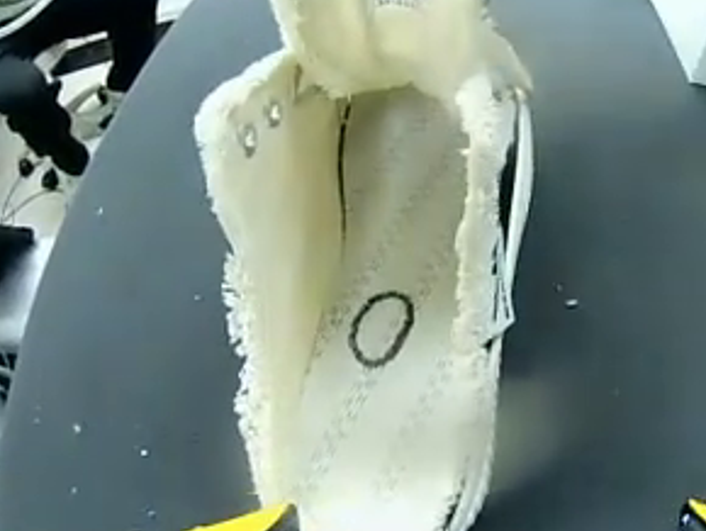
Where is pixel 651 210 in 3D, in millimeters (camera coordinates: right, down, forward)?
(143, -31, 220)

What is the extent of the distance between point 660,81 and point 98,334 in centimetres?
35.1

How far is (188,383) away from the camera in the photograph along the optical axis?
0.21 metres

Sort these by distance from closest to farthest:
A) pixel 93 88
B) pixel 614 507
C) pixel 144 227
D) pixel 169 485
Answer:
pixel 614 507, pixel 169 485, pixel 144 227, pixel 93 88

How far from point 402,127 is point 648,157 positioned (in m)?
0.13

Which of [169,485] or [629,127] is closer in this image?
[169,485]

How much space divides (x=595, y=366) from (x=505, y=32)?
0.751ft

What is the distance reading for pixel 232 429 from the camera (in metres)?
0.20

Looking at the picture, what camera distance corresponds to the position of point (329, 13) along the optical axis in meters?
0.17

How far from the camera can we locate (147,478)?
19.5 centimetres

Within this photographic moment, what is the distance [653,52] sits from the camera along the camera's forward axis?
28.5 cm

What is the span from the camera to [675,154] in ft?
0.78

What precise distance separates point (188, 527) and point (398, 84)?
7.96 inches

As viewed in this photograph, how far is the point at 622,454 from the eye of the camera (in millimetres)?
166

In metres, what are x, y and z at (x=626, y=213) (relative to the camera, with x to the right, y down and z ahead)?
(0.129, -0.028, 0.221)

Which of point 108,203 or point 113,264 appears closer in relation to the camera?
point 113,264

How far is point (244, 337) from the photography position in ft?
0.49

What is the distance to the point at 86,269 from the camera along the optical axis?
0.848 ft

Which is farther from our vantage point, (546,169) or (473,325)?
(546,169)

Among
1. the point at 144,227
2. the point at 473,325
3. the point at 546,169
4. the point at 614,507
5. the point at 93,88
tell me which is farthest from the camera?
the point at 93,88

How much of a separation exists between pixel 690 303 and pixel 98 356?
0.28 metres

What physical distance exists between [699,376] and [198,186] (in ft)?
0.86

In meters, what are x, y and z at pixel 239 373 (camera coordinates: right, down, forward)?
(-0.049, 0.043, 0.210)
